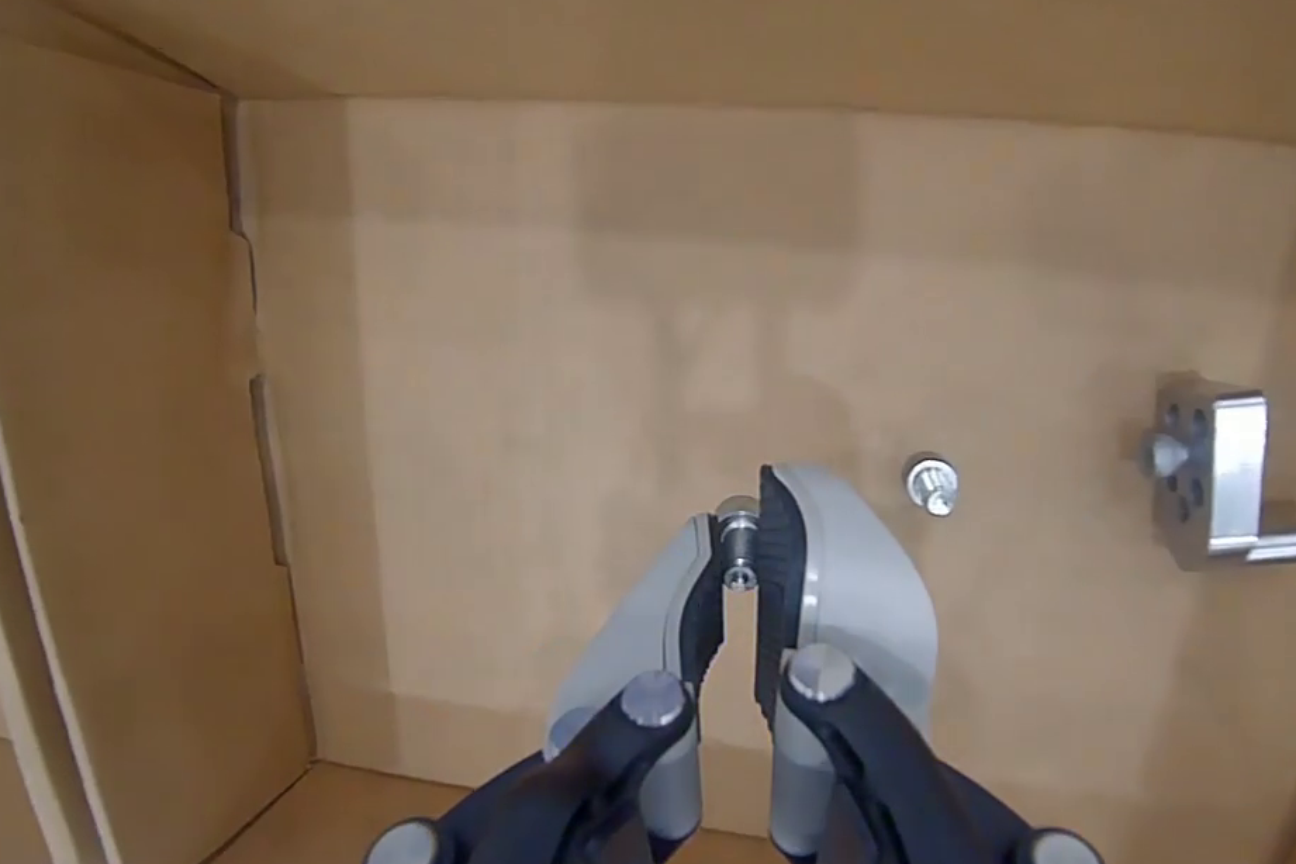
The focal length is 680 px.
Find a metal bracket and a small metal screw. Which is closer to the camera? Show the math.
Metal bracket: pixel (1209, 443), depth ≈ 13.7 cm
Small metal screw: pixel (933, 484), depth ≈ 16.4 cm
Compare the depths: 13.7 < 16.4
Closer: metal bracket
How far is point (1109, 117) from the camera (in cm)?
13.8
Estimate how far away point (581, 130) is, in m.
0.154
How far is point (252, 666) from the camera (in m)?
0.185
